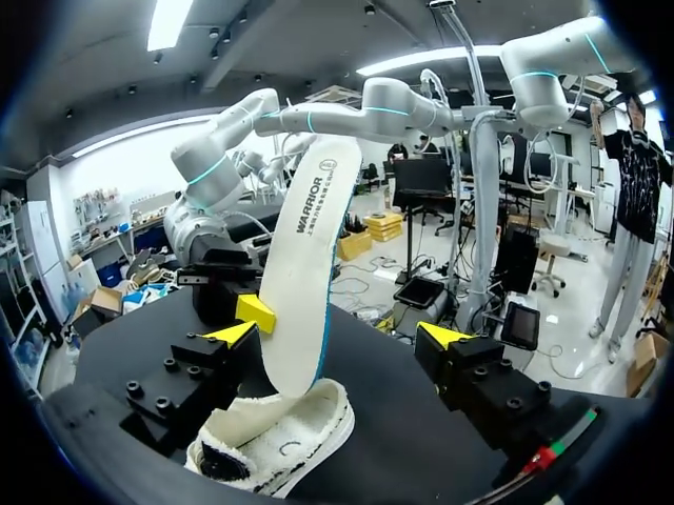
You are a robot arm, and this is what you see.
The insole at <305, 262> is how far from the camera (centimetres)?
17.7 cm
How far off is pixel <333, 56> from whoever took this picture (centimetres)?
309.7 cm
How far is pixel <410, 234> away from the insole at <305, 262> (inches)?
64.9 in
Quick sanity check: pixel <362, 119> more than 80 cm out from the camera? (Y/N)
N
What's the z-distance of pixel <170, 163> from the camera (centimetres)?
327.2 cm
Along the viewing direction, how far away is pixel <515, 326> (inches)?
27.9 in
